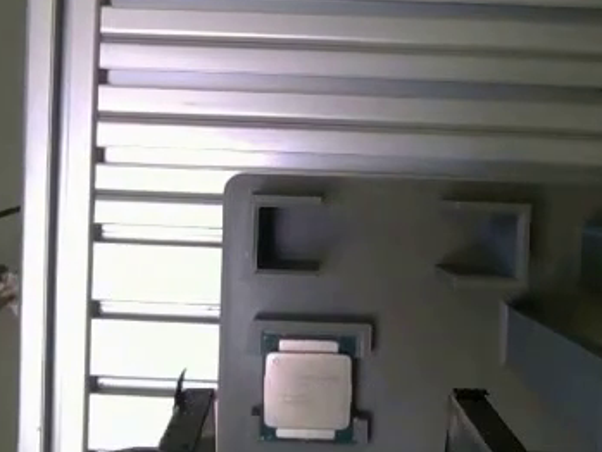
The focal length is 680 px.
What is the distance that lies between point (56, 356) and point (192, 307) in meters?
0.08

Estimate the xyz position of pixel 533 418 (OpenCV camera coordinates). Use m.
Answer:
(0.118, 0.098, 0.352)

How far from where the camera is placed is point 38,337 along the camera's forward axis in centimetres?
34.9

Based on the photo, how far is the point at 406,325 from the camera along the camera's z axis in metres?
0.35

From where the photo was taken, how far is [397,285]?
346 mm

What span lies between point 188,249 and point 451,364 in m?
0.14

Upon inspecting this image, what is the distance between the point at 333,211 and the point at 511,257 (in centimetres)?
8.7

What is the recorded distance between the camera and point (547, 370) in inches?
11.43

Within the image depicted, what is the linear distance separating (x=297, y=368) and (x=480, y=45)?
0.18 m

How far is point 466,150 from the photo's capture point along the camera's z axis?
34.9cm

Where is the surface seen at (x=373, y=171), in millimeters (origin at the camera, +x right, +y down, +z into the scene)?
(37, -28, 349)

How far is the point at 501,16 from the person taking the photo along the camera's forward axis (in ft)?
1.13

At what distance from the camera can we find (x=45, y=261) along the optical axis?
0.35 metres

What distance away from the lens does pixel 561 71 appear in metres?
0.35

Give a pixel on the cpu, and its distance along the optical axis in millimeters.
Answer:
(307, 387), 333 millimeters
